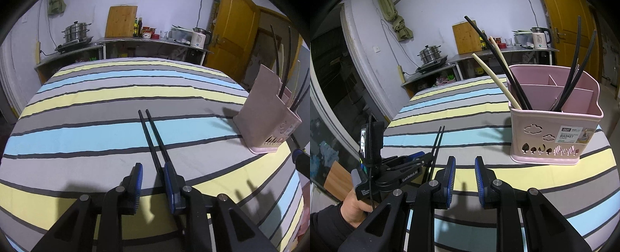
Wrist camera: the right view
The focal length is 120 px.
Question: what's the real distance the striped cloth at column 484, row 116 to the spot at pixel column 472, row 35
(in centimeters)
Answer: Approximately 138.1 centimeters.

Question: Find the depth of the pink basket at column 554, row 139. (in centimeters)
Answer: Approximately 13.2 centimeters.

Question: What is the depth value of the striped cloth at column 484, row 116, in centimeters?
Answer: Approximately 30.8 centimeters.

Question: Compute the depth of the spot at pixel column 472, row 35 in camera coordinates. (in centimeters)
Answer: Approximately 111.9 centimeters.

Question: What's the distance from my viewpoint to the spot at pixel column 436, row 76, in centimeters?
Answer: Approximately 133.4 centimeters.

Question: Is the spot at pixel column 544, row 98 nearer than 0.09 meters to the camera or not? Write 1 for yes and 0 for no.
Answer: 0

